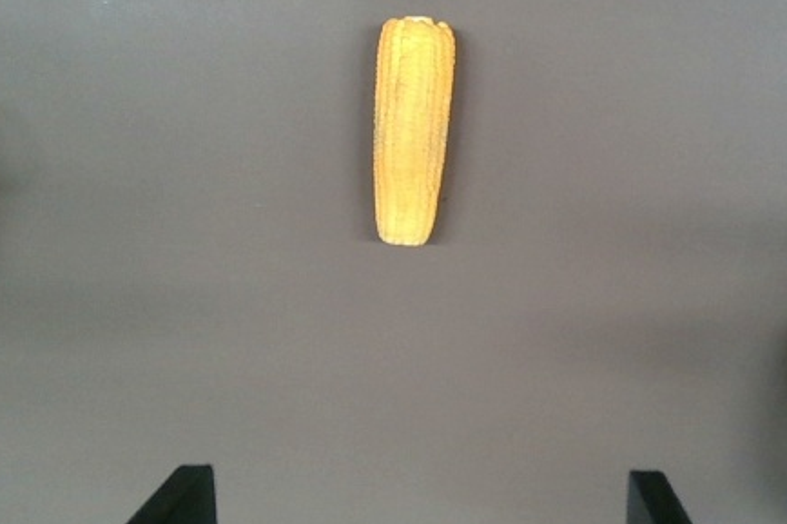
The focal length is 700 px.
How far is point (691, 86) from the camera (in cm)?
49.6
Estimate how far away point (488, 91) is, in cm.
49.9
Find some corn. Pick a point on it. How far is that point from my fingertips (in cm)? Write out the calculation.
Where the fingertips would meet: at (428, 486), depth ≈ 16.4 cm
Corn: at (412, 127), depth ≈ 45.6 cm
Ahead = object depth - fingertip depth = 45.6 - 16.4 = 29.2 cm
Right of the fingertips ≈ -2.9 cm
Down from the fingertips ≈ -12.7 cm
Distance = √(ahead² + right² + down²) = √(29.2² + (-2.9)² + (-12.7)²) = 32.0 cm
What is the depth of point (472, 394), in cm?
55.7
